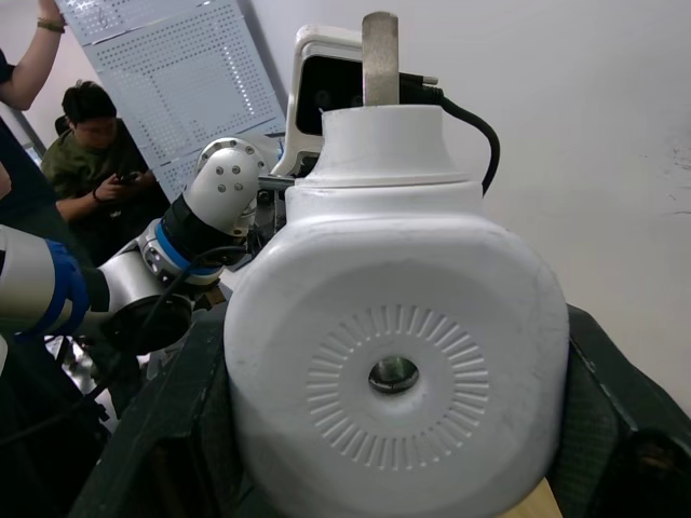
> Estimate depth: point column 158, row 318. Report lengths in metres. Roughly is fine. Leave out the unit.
0.33
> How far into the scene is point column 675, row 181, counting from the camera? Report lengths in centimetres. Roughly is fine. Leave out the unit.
29
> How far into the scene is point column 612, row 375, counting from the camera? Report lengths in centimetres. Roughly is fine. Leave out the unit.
6
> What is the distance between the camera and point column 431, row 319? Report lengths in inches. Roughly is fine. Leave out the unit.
3
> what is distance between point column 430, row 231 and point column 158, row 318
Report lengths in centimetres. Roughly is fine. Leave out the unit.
31
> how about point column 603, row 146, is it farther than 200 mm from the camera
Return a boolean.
True
